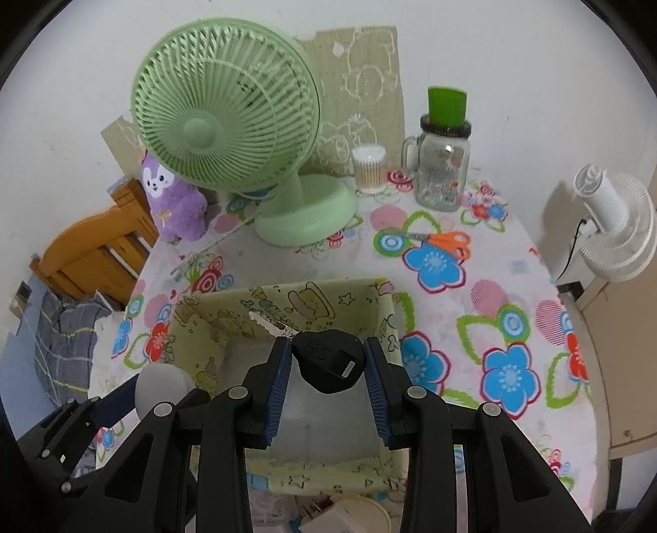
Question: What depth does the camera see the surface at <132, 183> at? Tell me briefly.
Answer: About 15.7 inches.

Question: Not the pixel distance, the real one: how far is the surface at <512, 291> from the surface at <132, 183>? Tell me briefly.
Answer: Roughly 28.0 inches in a straight line.

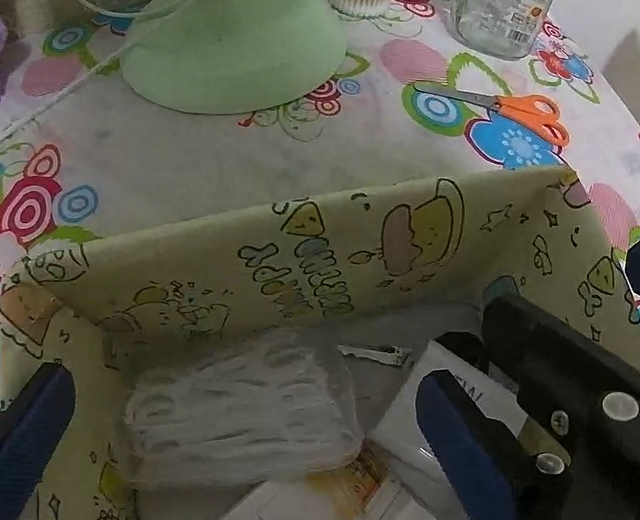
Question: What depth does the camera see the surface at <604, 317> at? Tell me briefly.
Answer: About 4.9 inches.

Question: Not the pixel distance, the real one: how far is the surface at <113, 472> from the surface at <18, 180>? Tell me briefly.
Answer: Roughly 8.1 inches in a straight line.

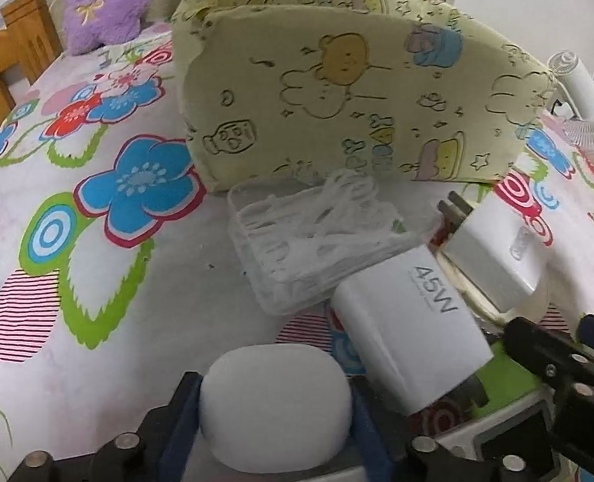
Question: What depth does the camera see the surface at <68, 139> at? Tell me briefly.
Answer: About 8.1 inches.

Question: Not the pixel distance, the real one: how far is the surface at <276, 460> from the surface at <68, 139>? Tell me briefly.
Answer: Roughly 10.5 inches in a straight line.

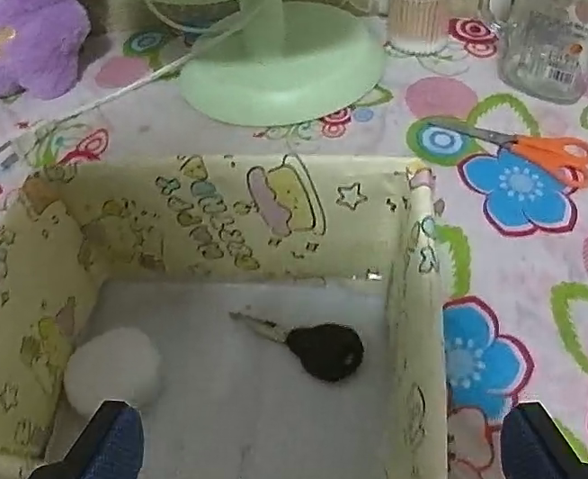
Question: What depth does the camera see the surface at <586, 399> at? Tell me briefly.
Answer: About 10.0 inches.

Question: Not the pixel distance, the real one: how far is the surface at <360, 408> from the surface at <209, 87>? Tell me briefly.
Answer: Roughly 11.3 inches in a straight line.

